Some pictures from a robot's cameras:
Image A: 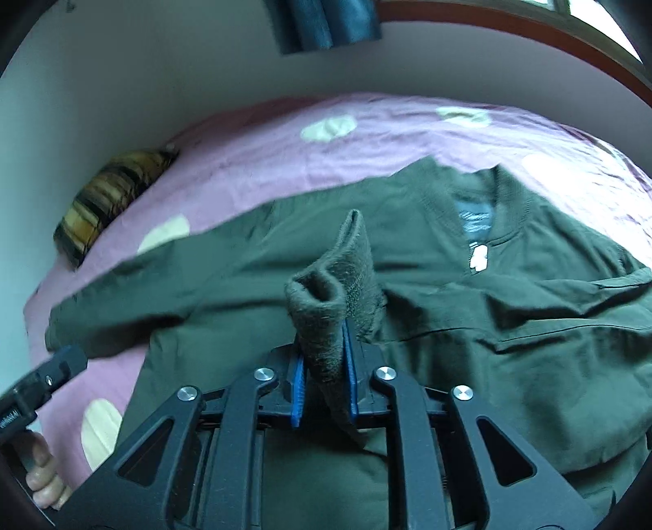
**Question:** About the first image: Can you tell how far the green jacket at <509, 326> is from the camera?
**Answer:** Around 14.8 centimeters.

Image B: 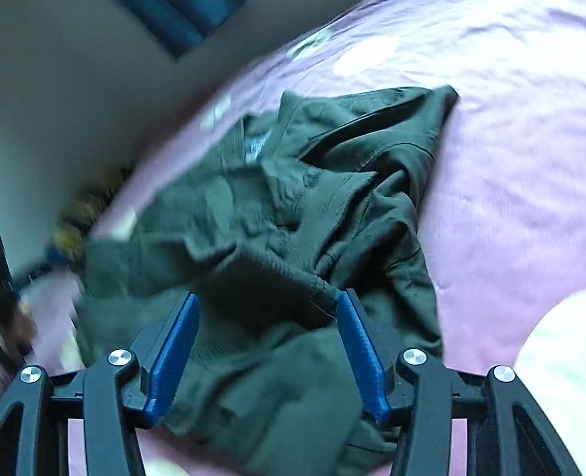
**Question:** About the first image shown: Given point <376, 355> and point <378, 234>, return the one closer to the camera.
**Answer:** Point <376, 355>.

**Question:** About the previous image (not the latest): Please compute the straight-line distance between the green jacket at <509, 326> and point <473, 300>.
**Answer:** Around 4.1 centimeters.

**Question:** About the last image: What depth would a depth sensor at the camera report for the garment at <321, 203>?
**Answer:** Around 22.9 centimeters.

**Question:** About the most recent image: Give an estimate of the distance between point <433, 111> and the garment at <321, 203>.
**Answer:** Around 12.2 centimeters.

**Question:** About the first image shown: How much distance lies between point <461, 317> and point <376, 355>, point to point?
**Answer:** Around 8.8 centimeters.

